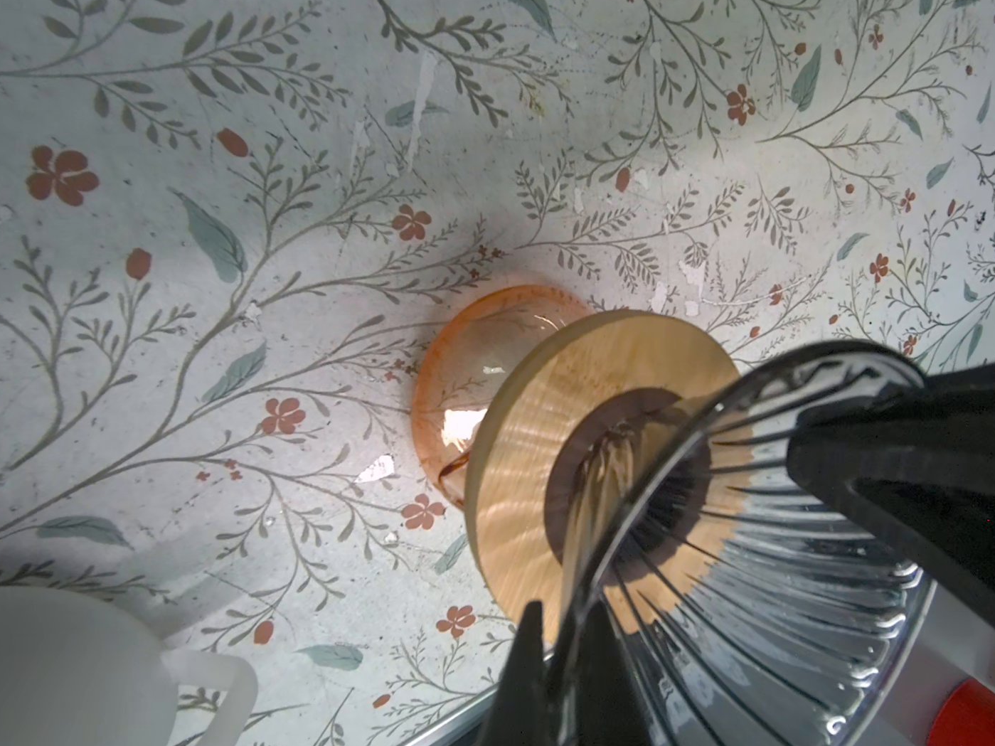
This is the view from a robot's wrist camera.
What three-part shift, in the hand's frame, reaches the white jug (inches)? -> Left 6.0 inches; down 2.1 inches; forward 1.0 inches
